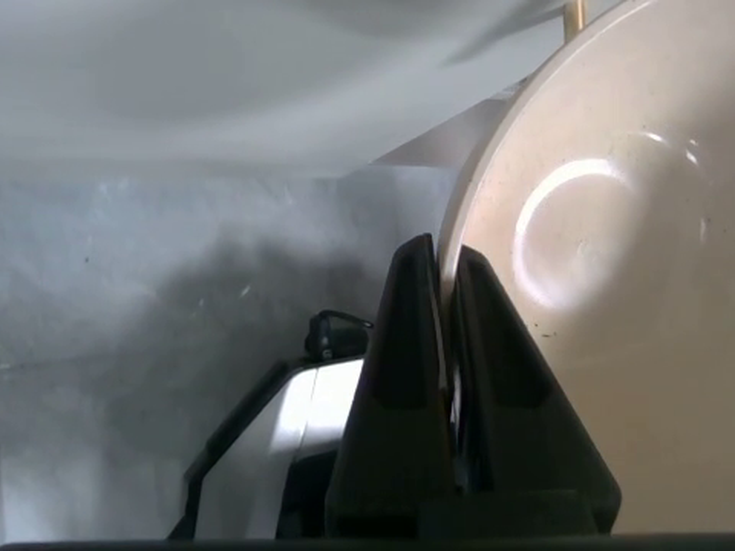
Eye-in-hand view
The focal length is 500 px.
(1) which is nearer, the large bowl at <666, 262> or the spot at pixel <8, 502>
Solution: the large bowl at <666, 262>
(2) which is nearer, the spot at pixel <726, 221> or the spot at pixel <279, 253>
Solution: the spot at pixel <726, 221>
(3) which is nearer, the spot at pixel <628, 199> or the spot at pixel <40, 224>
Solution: the spot at pixel <628, 199>
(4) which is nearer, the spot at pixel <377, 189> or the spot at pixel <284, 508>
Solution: the spot at pixel <284, 508>
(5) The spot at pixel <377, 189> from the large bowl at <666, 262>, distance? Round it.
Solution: 66 cm
